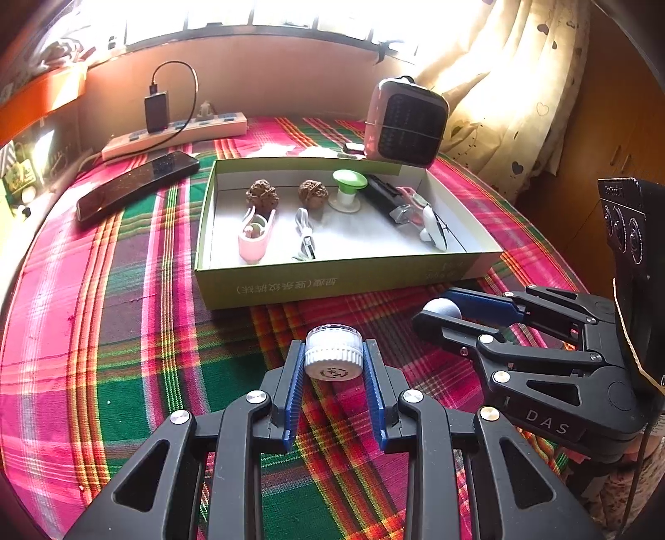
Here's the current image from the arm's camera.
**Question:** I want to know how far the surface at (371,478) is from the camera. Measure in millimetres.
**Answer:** Approx. 101 millimetres.

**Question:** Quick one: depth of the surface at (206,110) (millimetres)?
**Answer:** Approx. 319 millimetres.

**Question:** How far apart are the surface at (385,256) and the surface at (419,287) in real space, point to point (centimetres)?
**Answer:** Approx. 5.9 centimetres.

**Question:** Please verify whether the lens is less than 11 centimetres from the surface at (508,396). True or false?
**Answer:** True.

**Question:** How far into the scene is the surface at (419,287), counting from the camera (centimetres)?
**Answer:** Approx. 19.2 centimetres.

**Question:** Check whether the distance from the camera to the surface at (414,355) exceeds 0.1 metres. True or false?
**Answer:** True.

